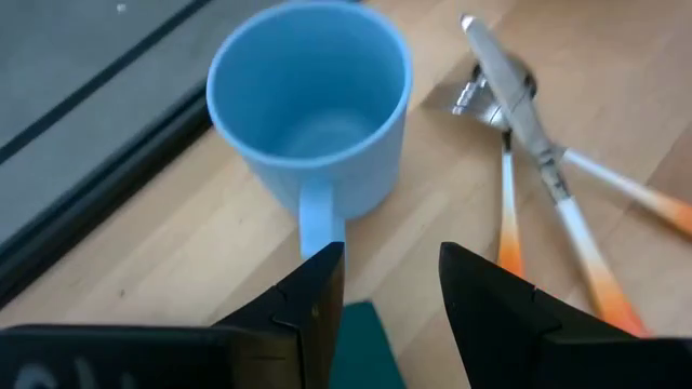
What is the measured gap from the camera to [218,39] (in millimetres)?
1466

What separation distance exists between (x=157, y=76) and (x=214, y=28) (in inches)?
12.48

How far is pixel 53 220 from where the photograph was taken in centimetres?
21.4

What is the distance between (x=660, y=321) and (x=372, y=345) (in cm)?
15.3

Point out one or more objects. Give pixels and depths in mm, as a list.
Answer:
- mug (310, 103): 211 mm

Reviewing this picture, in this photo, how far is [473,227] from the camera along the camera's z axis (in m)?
0.206

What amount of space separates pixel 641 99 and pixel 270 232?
258 mm

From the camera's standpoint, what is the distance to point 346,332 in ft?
0.516

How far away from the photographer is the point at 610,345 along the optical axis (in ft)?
0.138

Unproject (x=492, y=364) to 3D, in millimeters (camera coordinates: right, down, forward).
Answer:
(29, 34, 71)

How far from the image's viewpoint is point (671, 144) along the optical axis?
21.8 cm

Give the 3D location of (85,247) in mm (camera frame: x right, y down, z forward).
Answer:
(-164, 31, 215)

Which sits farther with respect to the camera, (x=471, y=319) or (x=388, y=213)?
(x=388, y=213)

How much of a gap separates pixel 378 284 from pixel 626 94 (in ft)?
0.691

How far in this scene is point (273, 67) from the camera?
0.178 metres

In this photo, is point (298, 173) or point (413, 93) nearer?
point (298, 173)

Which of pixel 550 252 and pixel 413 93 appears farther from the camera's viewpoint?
pixel 413 93

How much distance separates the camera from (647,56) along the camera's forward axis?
0.244 metres
